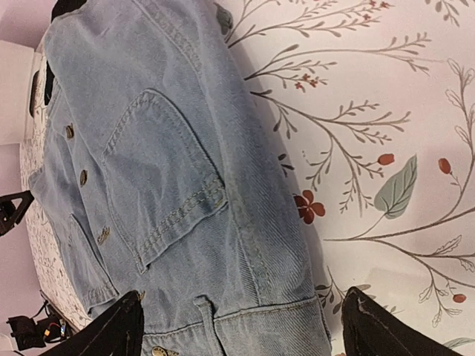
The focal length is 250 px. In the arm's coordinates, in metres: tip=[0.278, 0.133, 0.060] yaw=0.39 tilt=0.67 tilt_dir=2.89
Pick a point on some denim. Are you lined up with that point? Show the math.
Denim: at (160, 188)
Spot straight below the gripper: (274, 277)
Gap right in the picture ≈ -0.098 m
Gap up in the picture ≈ 0.040 m
Picture right, in the arm's axes = (cos(yaw), sin(yaw)) = (cos(0.39), sin(0.39)) = (0.925, 0.380)
Picture up, in the arm's axes = (-sin(yaw), cos(yaw)) = (-0.380, 0.925)
Move = gap right × picture right + gap up × picture up = -0.098 × (0.925, 0.380) + 0.040 × (-0.380, 0.925) = (-0.106, 0.000) m
Goal = tip + move = (0.278, 0.133) + (-0.106, 0.000) = (0.172, 0.133) m
Length of the move = √((-0.106)² + 0.000²) = 0.106 m
Lined up (within 0.02 m)? 0.106 ≥ 0.02, so no
